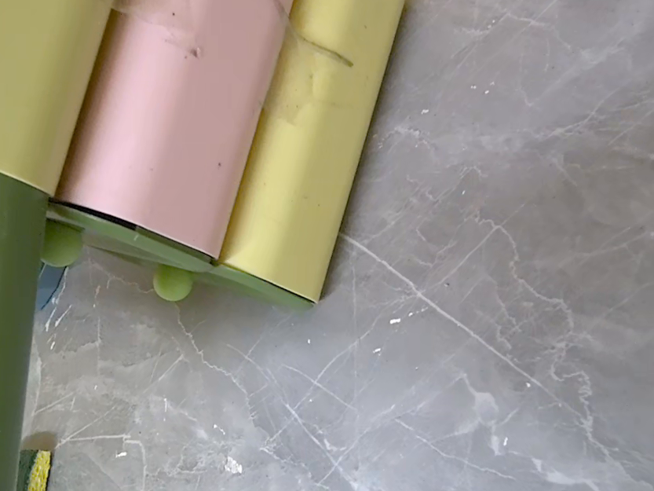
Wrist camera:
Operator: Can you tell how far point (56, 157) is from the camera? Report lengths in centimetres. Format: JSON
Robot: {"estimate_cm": 19.0}
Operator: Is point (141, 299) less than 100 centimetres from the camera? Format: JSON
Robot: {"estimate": true}
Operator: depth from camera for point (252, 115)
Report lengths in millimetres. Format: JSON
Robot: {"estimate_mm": 250}
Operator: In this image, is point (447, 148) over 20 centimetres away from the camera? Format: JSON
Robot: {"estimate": true}
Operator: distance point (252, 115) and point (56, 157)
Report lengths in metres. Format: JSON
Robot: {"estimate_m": 0.090}
